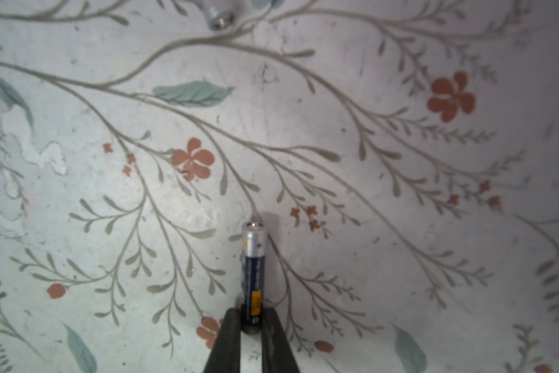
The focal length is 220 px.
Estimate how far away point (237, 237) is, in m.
0.090
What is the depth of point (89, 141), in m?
0.086
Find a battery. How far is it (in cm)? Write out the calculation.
Location: (255, 232)
Endpoints: (253, 332), (254, 221)
Span in the image = √((254 - 253)² + (332 - 221)²) = 111 px
Actual span ≈ 4.5 cm
Distance from the camera = focal length · actual span / span in the image = 220 · 4.5 / 111 = 8.9 cm
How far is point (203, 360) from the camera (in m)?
0.106
